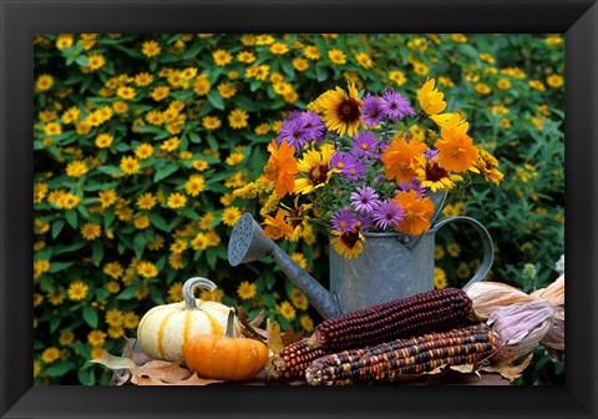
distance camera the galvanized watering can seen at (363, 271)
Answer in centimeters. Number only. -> 136.0
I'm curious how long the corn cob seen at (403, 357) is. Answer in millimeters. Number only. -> 181
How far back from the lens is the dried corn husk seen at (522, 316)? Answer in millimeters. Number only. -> 1336
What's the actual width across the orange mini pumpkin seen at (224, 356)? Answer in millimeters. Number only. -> 81
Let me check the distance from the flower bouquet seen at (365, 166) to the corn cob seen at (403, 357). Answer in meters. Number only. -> 0.218
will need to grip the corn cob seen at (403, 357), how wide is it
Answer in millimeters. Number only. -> 34
